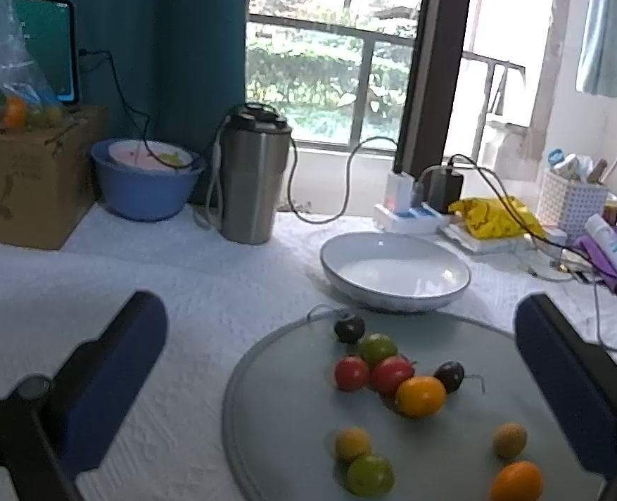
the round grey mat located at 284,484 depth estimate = 9.6 in
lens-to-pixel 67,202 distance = 17.5 in
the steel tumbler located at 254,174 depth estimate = 20.2 in
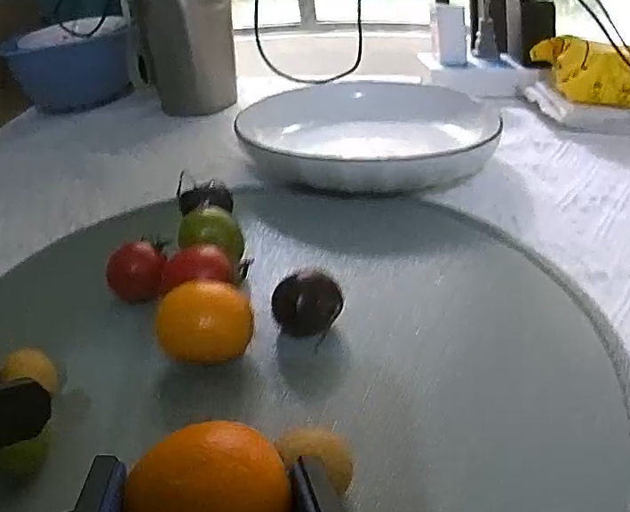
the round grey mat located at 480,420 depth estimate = 7.0 in
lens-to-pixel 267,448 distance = 4.3 in
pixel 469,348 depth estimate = 8.2 in
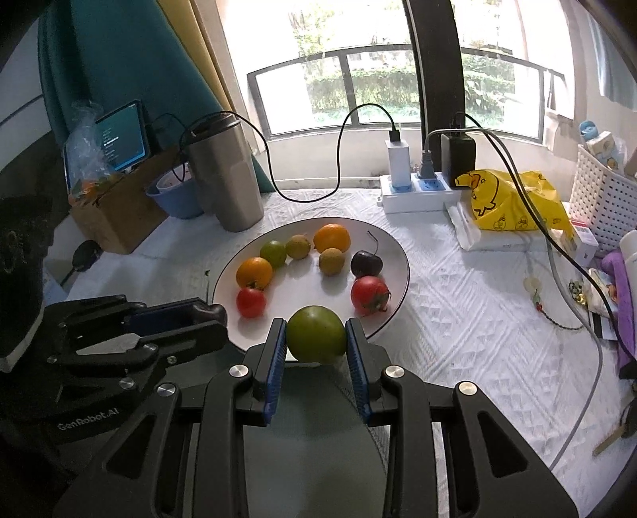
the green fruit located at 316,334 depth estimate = 4.2 in
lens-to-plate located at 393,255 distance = 8.4 in
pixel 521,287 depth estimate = 6.7 in
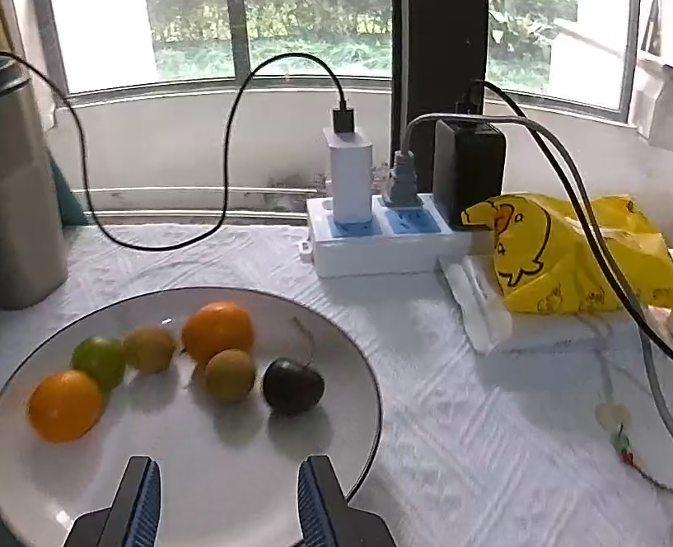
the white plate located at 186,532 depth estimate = 6.9 in
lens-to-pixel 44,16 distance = 60.8 in
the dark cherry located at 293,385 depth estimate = 8.7 in
